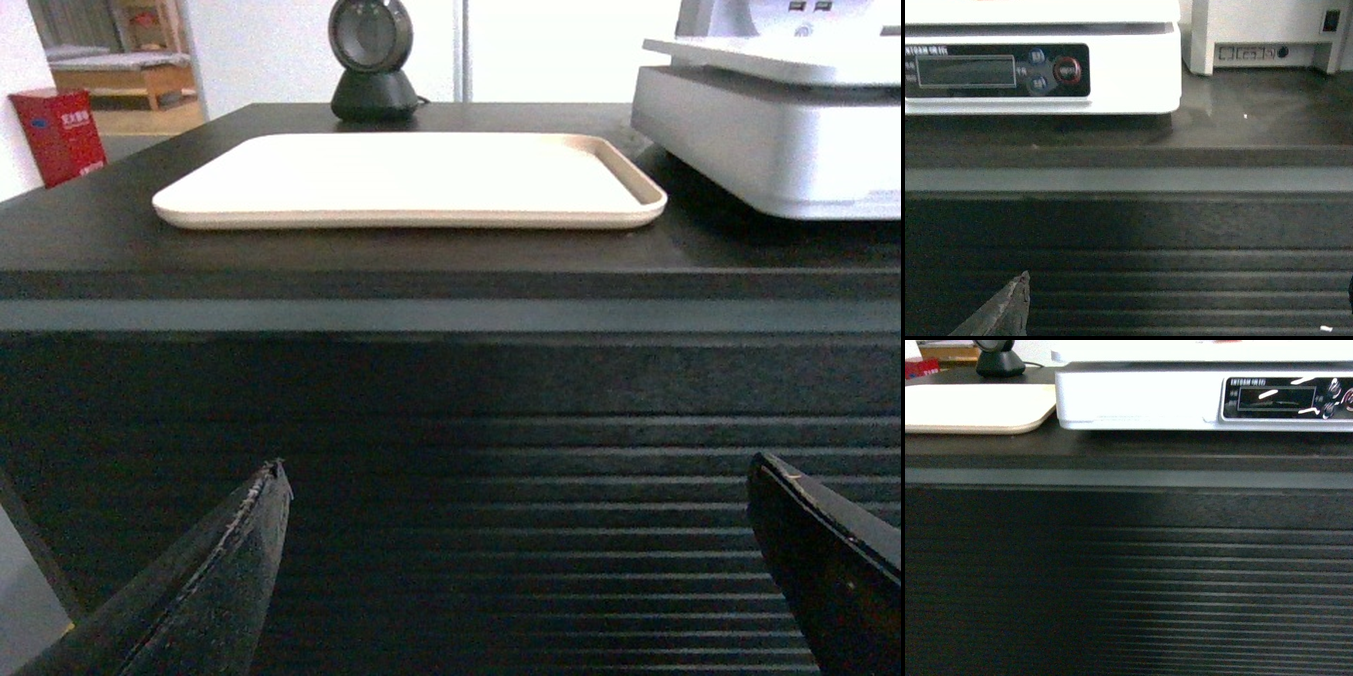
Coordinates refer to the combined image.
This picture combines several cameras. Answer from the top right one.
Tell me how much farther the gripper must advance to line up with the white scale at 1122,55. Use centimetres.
about 20.8 cm
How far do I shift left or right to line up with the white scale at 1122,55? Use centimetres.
3.0 cm to the left
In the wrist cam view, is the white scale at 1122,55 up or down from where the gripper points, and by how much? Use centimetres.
2.0 cm up
